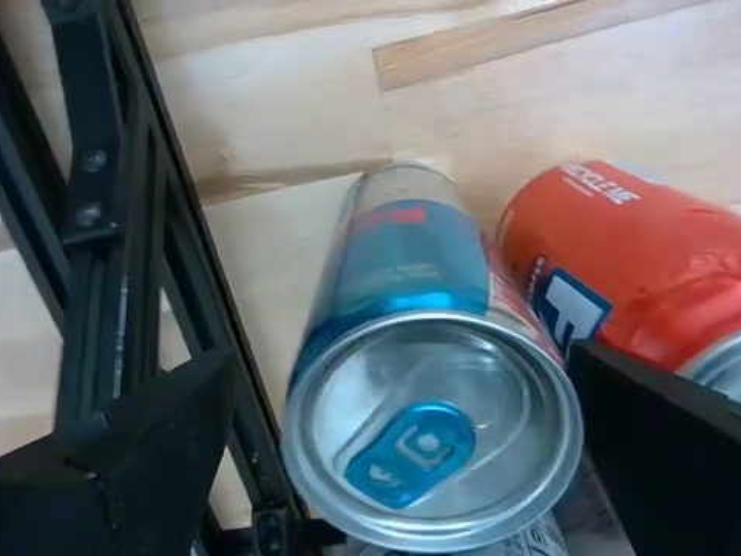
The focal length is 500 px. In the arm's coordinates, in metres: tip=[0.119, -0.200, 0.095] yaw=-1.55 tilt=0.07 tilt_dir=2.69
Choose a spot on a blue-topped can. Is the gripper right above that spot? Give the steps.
Blue-topped can: pixel (433, 410)
Where the gripper would land: (396, 369)
Offset right in the image ≈ 0.007 m
Offset up in the image ≈ 0.001 m
Image right, in the arm's axes = (cos(yaw), sin(yaw)) = (cos(-1.55), sin(-1.55)) = (0.021, -1.000)
Image up, in the arm's axes = (-sin(yaw), cos(yaw)) = (1.000, 0.021)
Move = offset right × image right + offset up × image up = 0.007 × (0.021, -1.000) + 0.001 × (1.000, 0.021) = (0.001, -0.007) m
Goal = tip + move = (0.119, -0.200) + (0.001, -0.007) = (0.120, -0.207) m
Length of the move = √(0.001² + (-0.007)²) = 0.007 m
Lined up (within 0.02 m)? 0.007 < 0.02, so yes
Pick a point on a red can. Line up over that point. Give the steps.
Red can: pixel (656, 294)
Where the gripper would land: (396, 369)
Offset right in the image ≈ 0.060 m
Offset up in the image ≈ 0.013 m
Image right, in the arm's axes = (cos(yaw), sin(yaw)) = (cos(-1.55), sin(-1.55)) = (0.021, -1.000)
Image up, in the arm's axes = (-sin(yaw), cos(yaw)) = (1.000, 0.021)
Move = offset right × image right + offset up × image up = 0.060 × (0.021, -1.000) + 0.013 × (1.000, 0.021) = (0.014, -0.060) m
Goal = tip + move = (0.119, -0.200) + (0.014, -0.060) = (0.133, -0.260) m
Length of the move = √(0.014² + (-0.060)²) = 0.062 m
Already lined up (within 0.02 m)? 0.062 ≥ 0.02, so no
